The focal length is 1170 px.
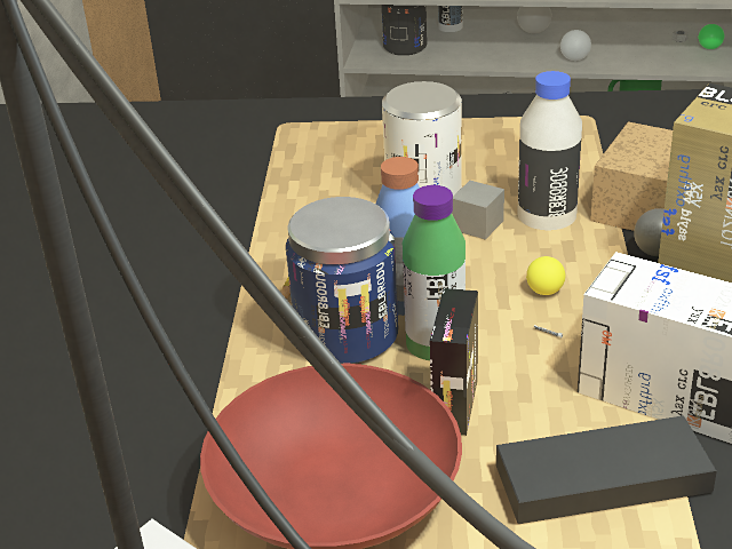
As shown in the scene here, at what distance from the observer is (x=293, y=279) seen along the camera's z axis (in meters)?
0.918

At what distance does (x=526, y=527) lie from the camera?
794mm

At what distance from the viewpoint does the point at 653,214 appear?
1031 millimetres

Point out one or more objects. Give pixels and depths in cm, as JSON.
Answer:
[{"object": "can", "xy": [426, 130], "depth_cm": 106.7}, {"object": "jar", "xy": [344, 276], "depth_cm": 89.0}]

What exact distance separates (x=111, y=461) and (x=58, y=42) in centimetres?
26.9

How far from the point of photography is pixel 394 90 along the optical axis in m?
1.102

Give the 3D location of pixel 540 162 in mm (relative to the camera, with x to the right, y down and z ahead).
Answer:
(157, -100, 1055)

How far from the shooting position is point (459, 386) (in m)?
0.844

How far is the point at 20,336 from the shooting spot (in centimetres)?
100.1

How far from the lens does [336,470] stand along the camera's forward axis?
842 mm

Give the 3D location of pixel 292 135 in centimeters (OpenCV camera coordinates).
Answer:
(-8.0, -15.1, 127.2)

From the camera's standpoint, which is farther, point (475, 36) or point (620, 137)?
point (475, 36)

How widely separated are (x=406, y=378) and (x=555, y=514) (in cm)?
14.8

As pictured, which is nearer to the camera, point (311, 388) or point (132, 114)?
point (132, 114)

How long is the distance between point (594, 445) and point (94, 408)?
0.362m

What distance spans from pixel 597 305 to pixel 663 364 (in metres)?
0.063

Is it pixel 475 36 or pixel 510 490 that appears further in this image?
pixel 475 36

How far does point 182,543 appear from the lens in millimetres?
778
